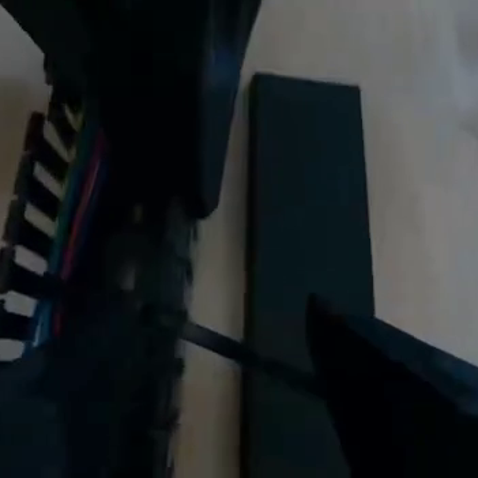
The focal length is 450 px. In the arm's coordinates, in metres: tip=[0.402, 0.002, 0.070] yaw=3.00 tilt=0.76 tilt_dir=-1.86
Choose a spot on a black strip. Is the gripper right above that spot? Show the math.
Black strip: at (258, 361)
Going straight down, the gripper lands at: (183, 350)
Offset right in the picture ≈ 0.027 m
Offset up in the picture ≈ -0.004 m
Picture right, in the arm's axes = (cos(yaw), sin(yaw)) = (cos(3.00), sin(3.00)) = (-0.990, 0.141)
Picture up, in the arm's axes = (-sin(yaw), cos(yaw)) = (-0.141, -0.990)
Move = offset right * picture right + offset up * picture up = 0.027 * (-0.990, 0.141) + (-0.004) * (-0.141, -0.990) = (-0.026, 0.008) m
Target = tip + move = (0.402, 0.002) + (-0.026, 0.008) = (0.376, 0.010) m
Length of the move = sqrt((-0.026)^2 + 0.008^2) = 0.027 m
Lined up (within 0.02 m)? 0.027 >= 0.02, so no
